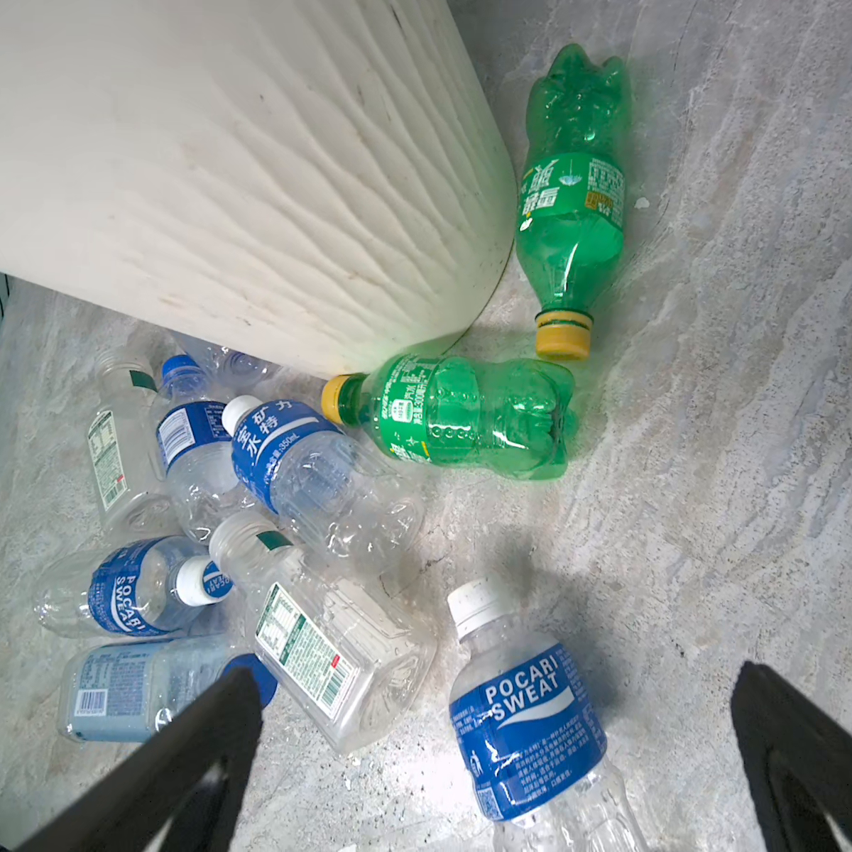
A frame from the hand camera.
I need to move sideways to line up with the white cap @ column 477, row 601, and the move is 6 millimetres left.
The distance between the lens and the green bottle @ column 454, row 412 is 250 millimetres.
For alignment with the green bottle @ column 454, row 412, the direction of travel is left.
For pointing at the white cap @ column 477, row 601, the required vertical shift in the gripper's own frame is down.
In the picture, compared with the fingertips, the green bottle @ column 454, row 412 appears higher.
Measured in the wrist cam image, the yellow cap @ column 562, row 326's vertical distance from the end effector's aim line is 14 millimetres up.
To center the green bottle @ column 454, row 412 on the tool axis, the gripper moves 17 millimetres left and 22 millimetres down.
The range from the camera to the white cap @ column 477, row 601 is 236 millimetres.
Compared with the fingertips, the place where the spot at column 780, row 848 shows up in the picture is lower.
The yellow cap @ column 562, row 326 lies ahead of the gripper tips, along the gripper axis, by 187 millimetres.
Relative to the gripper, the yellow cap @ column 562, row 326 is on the right.
